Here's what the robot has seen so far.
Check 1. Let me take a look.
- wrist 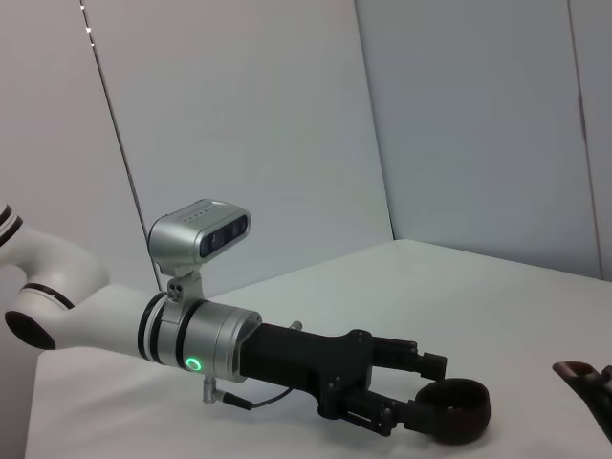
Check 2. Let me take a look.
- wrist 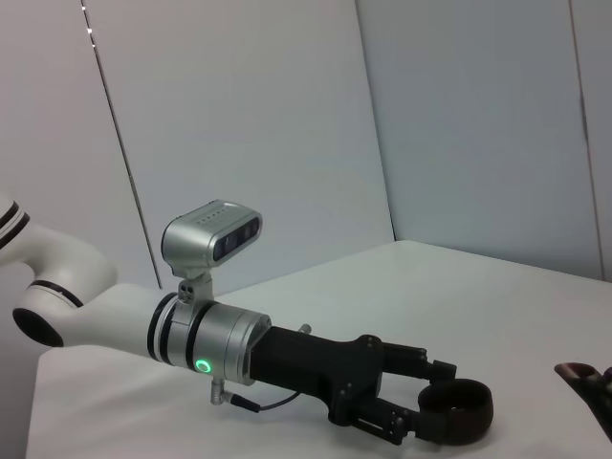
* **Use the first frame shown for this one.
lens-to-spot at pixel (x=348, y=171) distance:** 936 millimeters
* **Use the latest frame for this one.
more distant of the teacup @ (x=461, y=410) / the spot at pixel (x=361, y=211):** the spot at pixel (x=361, y=211)
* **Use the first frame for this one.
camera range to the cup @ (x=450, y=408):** 420 millimeters
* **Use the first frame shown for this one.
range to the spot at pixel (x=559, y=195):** 682 millimeters
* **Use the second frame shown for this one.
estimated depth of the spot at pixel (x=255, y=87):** 851 millimeters
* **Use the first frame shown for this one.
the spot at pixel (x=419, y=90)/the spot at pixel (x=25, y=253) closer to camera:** the spot at pixel (x=25, y=253)
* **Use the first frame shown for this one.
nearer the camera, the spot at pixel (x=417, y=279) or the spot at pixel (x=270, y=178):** the spot at pixel (x=417, y=279)
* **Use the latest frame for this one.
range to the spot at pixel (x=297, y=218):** 910 millimeters
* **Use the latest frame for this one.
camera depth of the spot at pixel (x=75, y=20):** 745 millimeters
